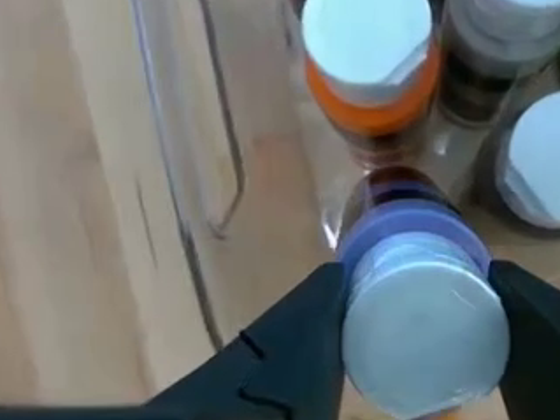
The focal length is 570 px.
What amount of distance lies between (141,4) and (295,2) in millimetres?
81

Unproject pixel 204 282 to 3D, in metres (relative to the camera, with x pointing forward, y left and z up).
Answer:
(0.225, 0.028, -0.027)

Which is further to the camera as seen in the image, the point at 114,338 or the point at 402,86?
the point at 114,338

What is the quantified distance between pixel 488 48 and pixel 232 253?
0.128m

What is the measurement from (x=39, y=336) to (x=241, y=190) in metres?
0.097

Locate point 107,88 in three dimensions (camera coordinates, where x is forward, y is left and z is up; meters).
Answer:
(0.239, 0.067, 0.049)

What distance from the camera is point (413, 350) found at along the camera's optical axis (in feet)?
0.292

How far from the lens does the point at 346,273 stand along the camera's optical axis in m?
0.105

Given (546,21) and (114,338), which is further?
(114,338)

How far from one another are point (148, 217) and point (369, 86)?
0.455 feet

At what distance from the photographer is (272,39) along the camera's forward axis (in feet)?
0.740

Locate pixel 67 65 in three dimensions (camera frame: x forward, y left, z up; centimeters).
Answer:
(24.4, 8.4, 5.8)

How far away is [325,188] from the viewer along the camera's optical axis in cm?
21.7

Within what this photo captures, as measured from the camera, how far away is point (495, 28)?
120 millimetres

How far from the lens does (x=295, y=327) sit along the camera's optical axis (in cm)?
7.8

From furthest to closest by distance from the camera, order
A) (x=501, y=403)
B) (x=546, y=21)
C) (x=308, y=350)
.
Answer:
(x=501, y=403)
(x=546, y=21)
(x=308, y=350)

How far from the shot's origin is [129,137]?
0.236m

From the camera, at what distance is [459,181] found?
204 millimetres

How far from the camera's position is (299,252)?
21.8 centimetres

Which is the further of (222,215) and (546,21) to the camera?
(222,215)

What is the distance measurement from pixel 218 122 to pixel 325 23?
11.8 cm

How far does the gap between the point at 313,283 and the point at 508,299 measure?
3.2 cm

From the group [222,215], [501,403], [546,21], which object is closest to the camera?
[546,21]
